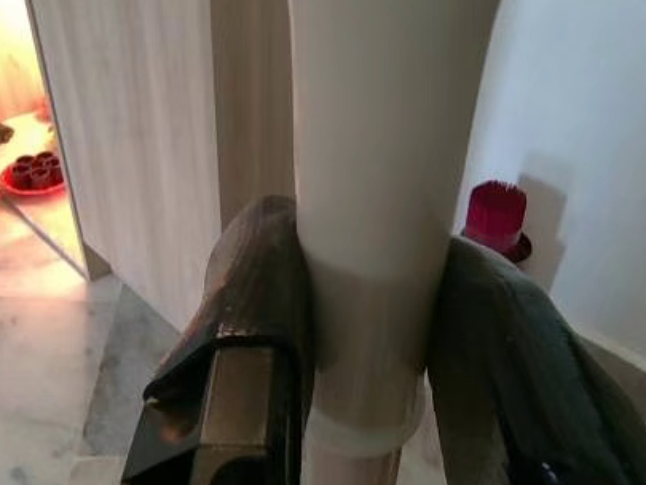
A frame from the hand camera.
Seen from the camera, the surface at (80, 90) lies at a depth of 87.5 cm.
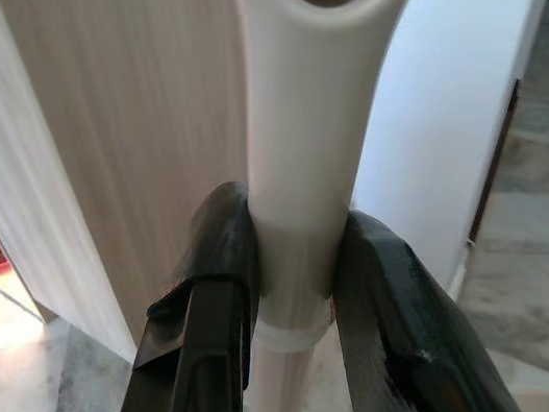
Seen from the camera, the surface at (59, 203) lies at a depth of 61.5 cm.
